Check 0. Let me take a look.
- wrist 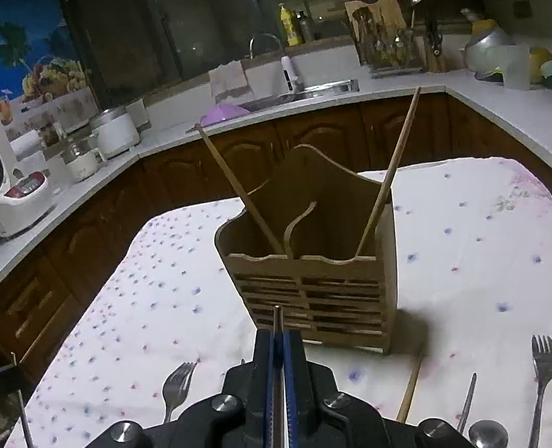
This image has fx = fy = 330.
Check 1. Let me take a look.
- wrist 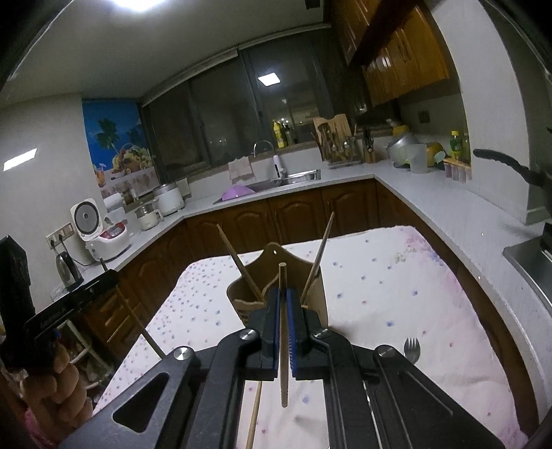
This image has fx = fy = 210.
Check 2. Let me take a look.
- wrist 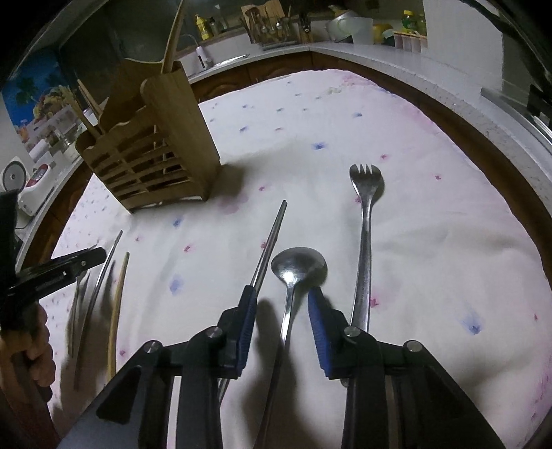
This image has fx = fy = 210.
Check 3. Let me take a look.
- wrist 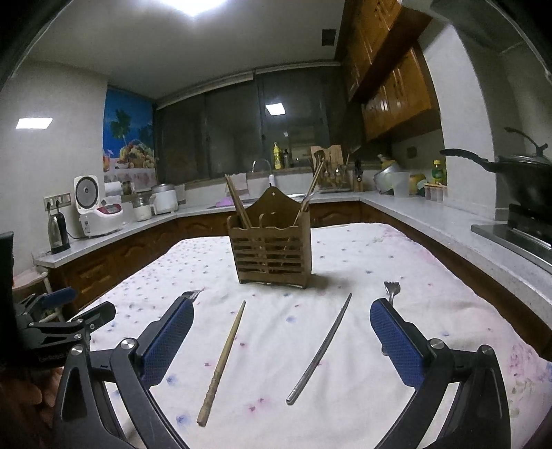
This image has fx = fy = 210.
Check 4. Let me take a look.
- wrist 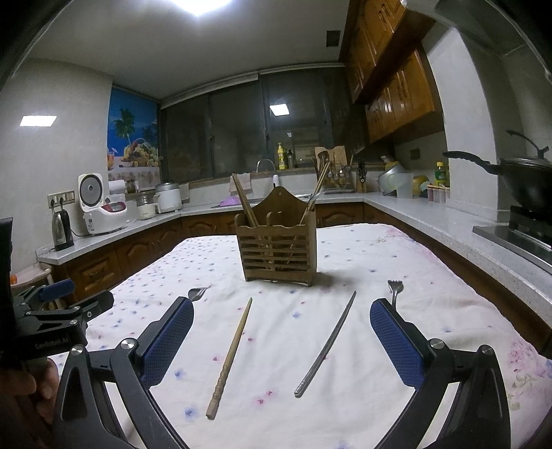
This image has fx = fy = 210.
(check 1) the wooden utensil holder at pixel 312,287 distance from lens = 29.3 centimetres
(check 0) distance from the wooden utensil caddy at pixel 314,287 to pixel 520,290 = 23.7 centimetres
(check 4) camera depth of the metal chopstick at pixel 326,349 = 22.5 centimetres
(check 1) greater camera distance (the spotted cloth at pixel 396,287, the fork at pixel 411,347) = the spotted cloth
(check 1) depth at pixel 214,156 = 202.3 centimetres
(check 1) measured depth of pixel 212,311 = 50.2 centimetres
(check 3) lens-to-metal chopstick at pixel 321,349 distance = 22.6 centimetres
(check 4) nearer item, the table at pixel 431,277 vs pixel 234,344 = pixel 234,344
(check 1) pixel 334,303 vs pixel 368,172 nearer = pixel 334,303
